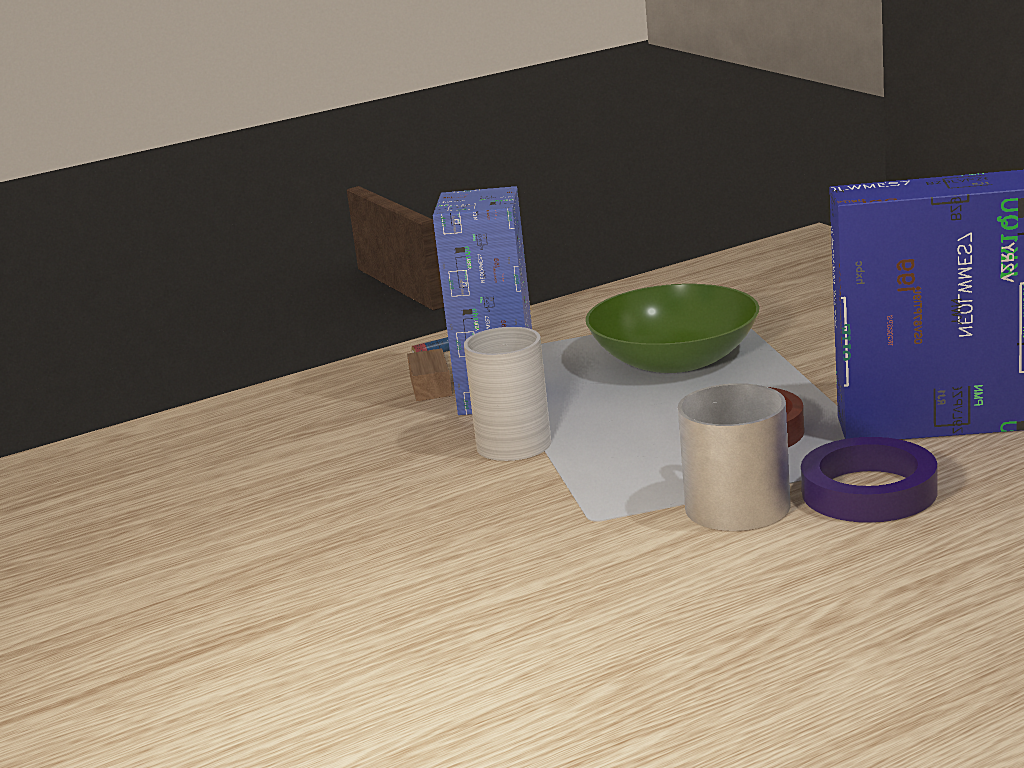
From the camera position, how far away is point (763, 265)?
6.233 ft

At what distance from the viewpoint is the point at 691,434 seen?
1311mm

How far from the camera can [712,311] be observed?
5.596 ft

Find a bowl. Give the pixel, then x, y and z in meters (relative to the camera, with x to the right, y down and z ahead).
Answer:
(673, 324), at (0.162, -0.060, 1.716)

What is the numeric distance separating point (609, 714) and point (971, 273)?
51.3 cm

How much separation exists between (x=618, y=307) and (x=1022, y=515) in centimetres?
52.7

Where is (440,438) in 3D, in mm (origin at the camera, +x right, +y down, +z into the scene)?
(-65, 49, 1550)

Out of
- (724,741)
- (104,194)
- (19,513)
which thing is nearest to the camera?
(724,741)

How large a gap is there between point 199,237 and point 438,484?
352.2 cm

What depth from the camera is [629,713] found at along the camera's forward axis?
110.8 cm

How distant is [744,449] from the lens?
1.297 metres

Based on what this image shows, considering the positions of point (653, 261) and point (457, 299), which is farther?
point (653, 261)

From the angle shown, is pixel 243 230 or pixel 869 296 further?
pixel 243 230

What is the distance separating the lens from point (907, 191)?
138.4 centimetres

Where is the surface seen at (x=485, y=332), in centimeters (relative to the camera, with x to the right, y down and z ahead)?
(-2.3, -4.5, 150.6)

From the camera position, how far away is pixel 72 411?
12.135 feet

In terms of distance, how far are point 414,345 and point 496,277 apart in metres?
0.226

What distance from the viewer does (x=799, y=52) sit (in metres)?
5.868
